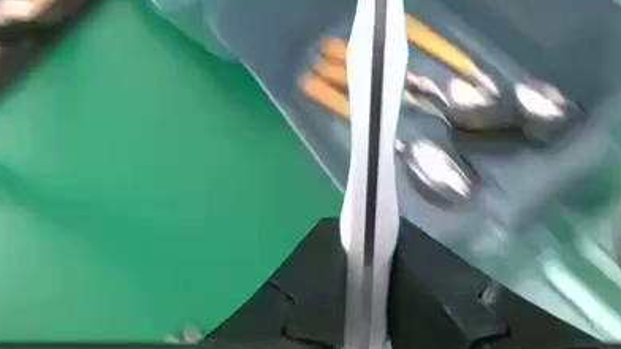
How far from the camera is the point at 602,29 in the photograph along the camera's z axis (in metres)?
0.282

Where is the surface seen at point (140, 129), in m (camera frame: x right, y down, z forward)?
(-0.178, -0.047, 0.534)

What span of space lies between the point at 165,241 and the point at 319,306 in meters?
0.421

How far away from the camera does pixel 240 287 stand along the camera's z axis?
0.419 meters

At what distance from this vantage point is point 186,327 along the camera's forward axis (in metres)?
0.423

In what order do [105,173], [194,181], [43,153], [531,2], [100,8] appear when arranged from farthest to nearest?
1. [100,8]
2. [43,153]
3. [105,173]
4. [194,181]
5. [531,2]

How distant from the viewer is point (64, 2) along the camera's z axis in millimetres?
645

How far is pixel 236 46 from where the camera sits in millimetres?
394

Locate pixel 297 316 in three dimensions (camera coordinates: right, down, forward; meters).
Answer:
(-0.002, 0.018, 0.065)

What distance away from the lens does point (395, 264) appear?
0.088 meters

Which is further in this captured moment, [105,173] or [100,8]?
[100,8]

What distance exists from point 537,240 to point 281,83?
0.781ft

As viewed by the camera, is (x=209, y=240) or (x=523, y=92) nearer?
(x=523, y=92)

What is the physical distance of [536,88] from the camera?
1.230ft

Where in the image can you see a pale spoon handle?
(373,37)

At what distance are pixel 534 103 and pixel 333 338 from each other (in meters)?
0.347

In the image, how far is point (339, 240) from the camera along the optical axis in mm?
91

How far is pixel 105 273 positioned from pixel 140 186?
0.087 m
